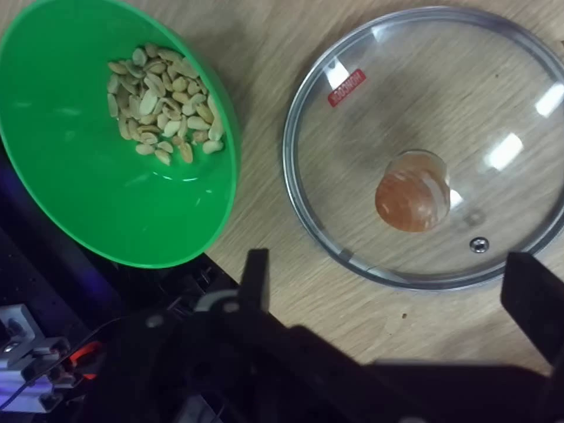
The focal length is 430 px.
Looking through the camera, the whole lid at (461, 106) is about 23.0cm away.
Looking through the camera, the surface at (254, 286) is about 12.8cm away.
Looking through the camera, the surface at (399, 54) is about 23.1cm away.
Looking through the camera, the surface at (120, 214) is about 28.5cm away.
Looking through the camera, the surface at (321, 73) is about 24.9cm away.
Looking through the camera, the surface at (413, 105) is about 23.9cm away.
